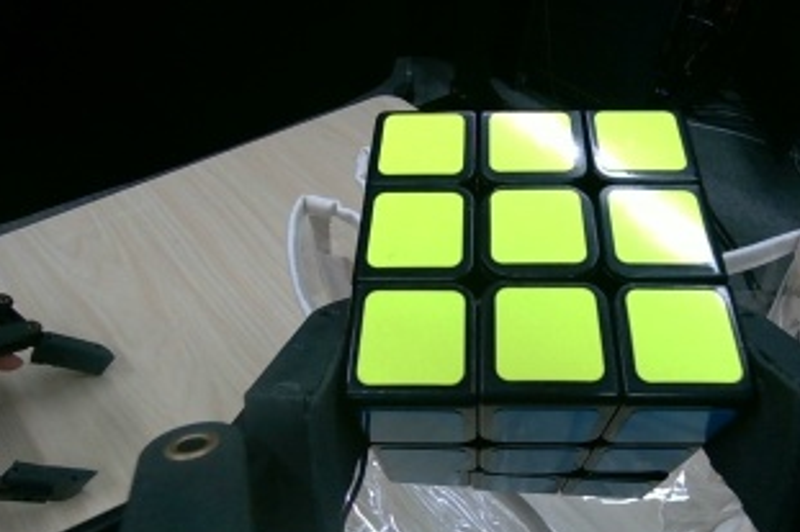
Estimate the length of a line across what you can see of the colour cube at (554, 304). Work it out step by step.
Real span ≈ 5.5 cm
Edge pixels: (353, 304), (731, 304)
Apparent span = 731 − 353 = 378 px
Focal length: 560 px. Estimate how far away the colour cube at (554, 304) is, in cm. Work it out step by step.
Depth = focal length × real span ÷ apparent span = 560 × 5.5 ÷ 378 = 8.1 cm
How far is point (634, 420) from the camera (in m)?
0.079
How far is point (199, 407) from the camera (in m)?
0.365
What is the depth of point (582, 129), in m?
0.096
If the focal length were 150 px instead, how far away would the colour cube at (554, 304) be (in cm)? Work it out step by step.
Depth = focal length × real span ÷ apparent span = 150 × 5.5 ÷ 378 = 2.2 cm
